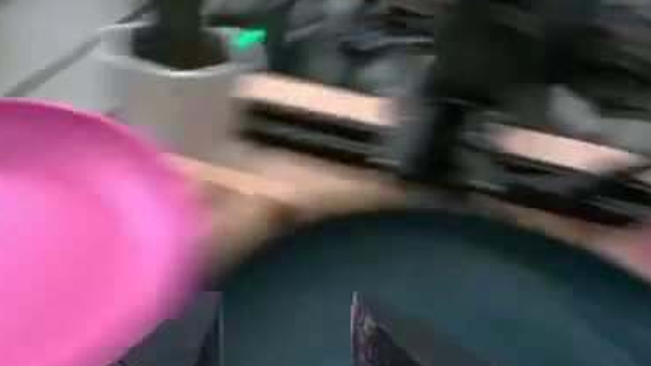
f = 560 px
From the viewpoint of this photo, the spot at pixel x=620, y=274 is 0.226 m away.
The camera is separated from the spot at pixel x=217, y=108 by 0.491 m.
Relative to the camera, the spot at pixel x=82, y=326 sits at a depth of 0.178 m.
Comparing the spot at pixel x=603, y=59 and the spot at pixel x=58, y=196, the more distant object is the spot at pixel x=603, y=59.
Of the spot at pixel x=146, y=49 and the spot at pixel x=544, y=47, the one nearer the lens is the spot at pixel x=544, y=47.
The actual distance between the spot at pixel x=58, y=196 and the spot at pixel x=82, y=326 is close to 0.083 m.
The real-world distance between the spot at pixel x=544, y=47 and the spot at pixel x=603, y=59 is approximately 0.044 m.
